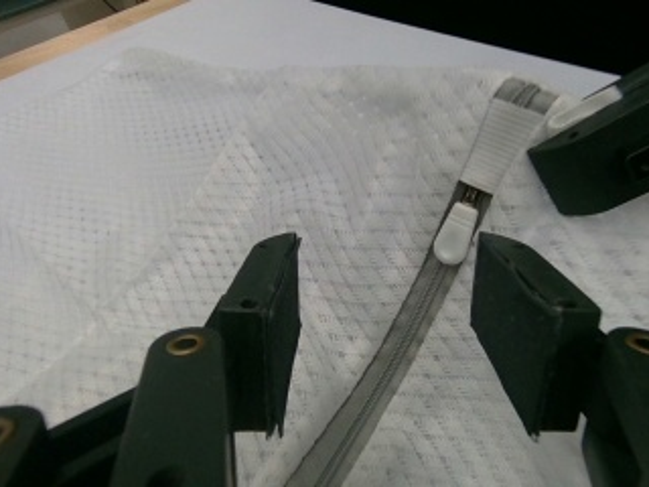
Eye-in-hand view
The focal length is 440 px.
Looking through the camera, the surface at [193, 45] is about 345 mm away.
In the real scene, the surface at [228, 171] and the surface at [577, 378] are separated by 197 mm, point to point.
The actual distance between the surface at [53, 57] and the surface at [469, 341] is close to 403 mm.
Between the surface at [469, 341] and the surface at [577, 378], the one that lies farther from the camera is the surface at [469, 341].
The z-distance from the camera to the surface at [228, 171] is 232 mm.
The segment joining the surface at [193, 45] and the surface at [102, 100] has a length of 89 mm.
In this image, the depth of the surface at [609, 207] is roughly 109 mm.
